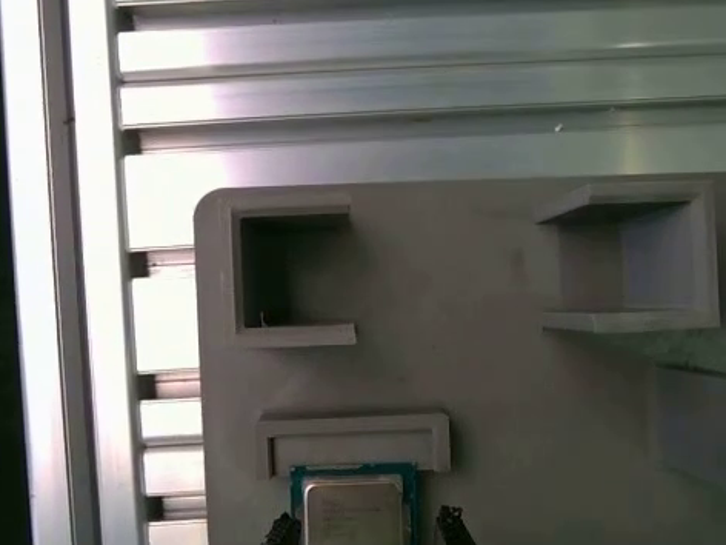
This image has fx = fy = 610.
Is it the spot at column 439, row 16 or the cpu @ column 353, row 530 that's farther from the camera? My answer is the spot at column 439, row 16.
The spot at column 660, row 197 vs the spot at column 206, row 5: is the first one farther from the camera? Yes or no? no
Compute the norm of the vector from the cpu @ column 353, row 530 to the spot at column 439, row 16. Measure in centimeters. Roughly 16.5 centimeters.
Of the spot at column 234, row 339 and the spot at column 353, row 288, which one is farther from the camera? The spot at column 353, row 288 is more distant.
